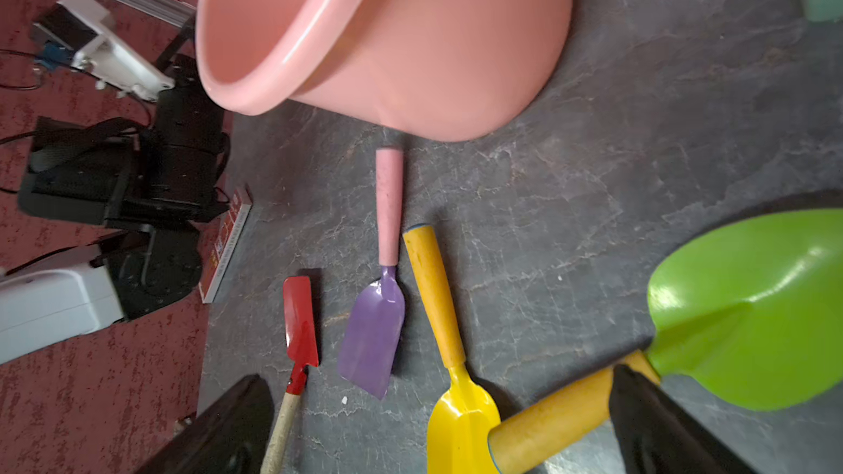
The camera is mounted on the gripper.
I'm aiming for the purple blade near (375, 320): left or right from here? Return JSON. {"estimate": "left"}
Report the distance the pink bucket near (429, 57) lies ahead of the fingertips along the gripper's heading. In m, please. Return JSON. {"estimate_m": 0.132}
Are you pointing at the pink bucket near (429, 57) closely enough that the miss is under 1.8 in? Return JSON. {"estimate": false}
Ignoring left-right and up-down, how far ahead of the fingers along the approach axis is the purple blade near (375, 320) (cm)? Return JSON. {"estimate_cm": 19.3}
